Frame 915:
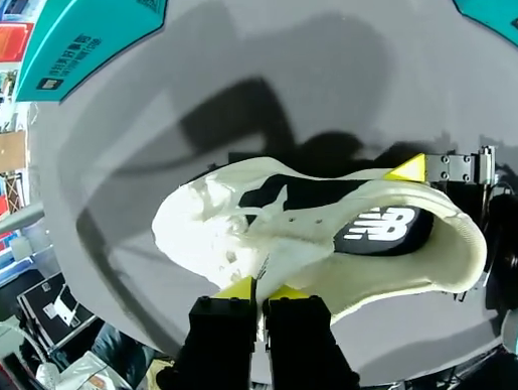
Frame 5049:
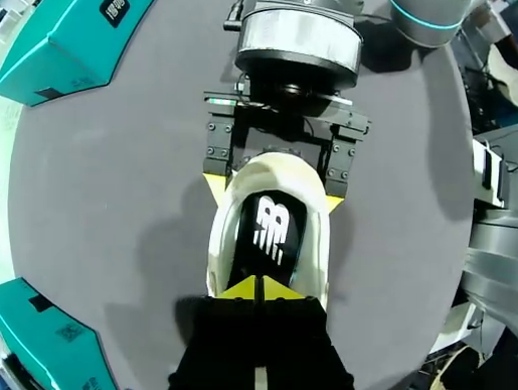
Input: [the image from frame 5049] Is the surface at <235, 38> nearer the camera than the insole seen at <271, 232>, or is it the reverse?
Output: The insole seen at <271, 232>.
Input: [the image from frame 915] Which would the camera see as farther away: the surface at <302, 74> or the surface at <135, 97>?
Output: The surface at <135, 97>.
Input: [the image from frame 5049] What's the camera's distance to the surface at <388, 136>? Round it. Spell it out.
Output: Nine inches.
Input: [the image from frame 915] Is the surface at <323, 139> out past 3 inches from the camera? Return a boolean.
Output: True
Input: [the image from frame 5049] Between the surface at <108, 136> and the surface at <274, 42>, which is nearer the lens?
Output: The surface at <274, 42>.
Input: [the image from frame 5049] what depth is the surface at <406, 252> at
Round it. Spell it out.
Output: Nine inches.
